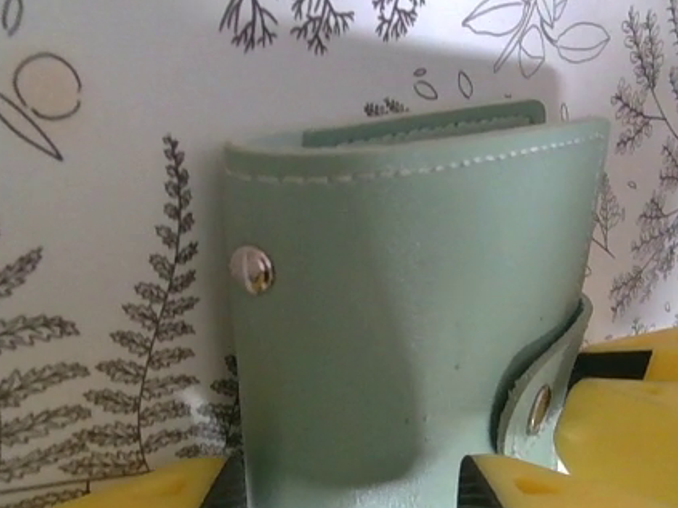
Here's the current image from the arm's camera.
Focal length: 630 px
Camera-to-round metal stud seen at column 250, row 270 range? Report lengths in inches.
3.2
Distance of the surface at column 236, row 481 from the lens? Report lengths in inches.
3.4
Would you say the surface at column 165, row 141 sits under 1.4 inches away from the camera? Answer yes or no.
No
